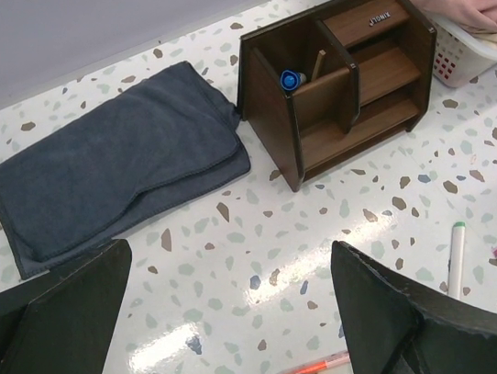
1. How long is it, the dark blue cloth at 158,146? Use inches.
12.2 in
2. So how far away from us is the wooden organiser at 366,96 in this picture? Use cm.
39.0 cm
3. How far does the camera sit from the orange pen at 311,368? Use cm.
35.0 cm
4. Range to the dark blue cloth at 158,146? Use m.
0.447 m
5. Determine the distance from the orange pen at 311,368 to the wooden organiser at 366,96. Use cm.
28.9 cm
